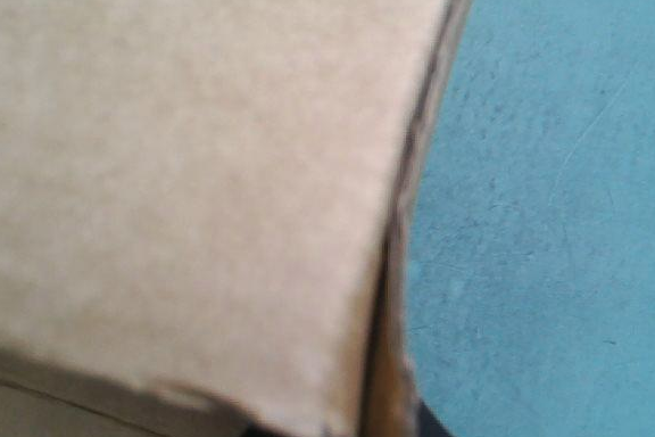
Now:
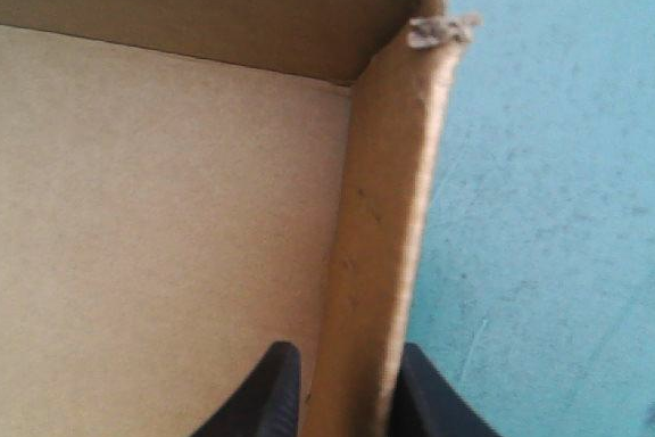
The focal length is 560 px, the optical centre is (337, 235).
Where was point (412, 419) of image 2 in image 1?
on the gripper
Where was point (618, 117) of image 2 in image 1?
out of view
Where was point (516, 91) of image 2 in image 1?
out of view
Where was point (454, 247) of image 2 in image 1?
out of view
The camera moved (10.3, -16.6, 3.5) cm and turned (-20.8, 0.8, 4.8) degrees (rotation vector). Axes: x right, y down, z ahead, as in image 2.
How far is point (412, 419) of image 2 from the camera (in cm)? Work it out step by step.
Match in image 1: it moves with the camera, so can't triangulate
Depth: about 9.4 cm
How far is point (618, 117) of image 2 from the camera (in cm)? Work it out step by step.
Match in image 1: out of view, so can't triangulate
Depth: about 20.2 cm
